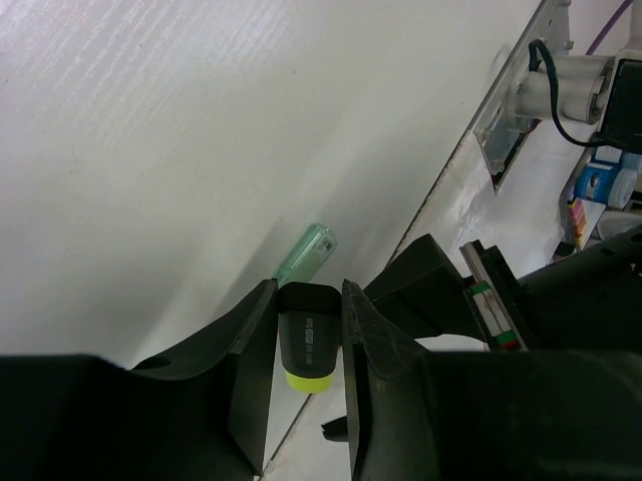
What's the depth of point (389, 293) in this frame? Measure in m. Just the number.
0.190

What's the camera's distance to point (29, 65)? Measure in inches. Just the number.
6.0

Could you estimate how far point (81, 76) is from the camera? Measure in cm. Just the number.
16.5

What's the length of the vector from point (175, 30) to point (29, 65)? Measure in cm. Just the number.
6.2

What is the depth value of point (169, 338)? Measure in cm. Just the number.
23.8

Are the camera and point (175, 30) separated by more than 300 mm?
no

